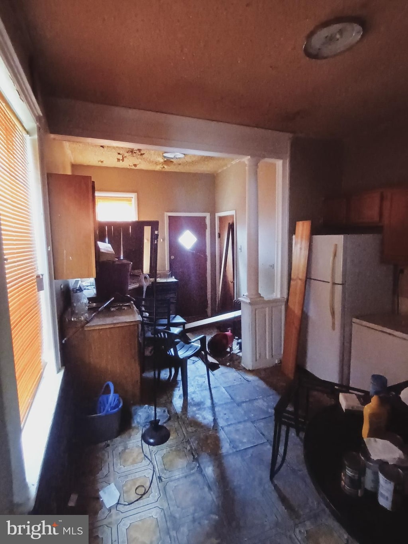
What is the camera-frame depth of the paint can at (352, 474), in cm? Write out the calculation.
Edges: (353, 451), (352, 496)
Real size across the line of sight ~ 15.9 cm
Apparent size = sqrt((353 - 352)**2 + (496 - 451)**2) = 45 px
Focal length ~ 280 px
Distance from the camera = focal length * real size / apparent size = 280 * 15.9 / 45 = 98.9 cm
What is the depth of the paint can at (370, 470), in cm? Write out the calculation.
Edges: (365, 447), (371, 492)
Real size across the line of sight ~ 16.4 cm
Apparent size = sqrt((371 - 365)**2 + (492 - 447)**2) = 45 px
Distance from the camera = focal length * real size / apparent size = 280 * 16.4 / 45 = 102.0 cm
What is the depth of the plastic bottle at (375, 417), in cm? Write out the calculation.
Edges: (377, 395), (373, 437)
Real size across the line of sight ~ 17.8 cm
Apparent size = sqrt((377 - 373)**2 + (437 - 395)**2) = 42 px
Distance from the camera = focal length * real size / apparent size = 280 * 17.8 / 42 = 118.7 cm
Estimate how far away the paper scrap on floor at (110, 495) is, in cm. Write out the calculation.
Edges: (104, 487), (115, 505)
Real size across the line of sight ~ 12.5 cm
Apparent size = sqrt((115 - 104)**2 + (505 - 487)**2) = 21 px
Distance from the camera = focal length * real size / apparent size = 280 * 12.5 / 21 = 166.7 cm
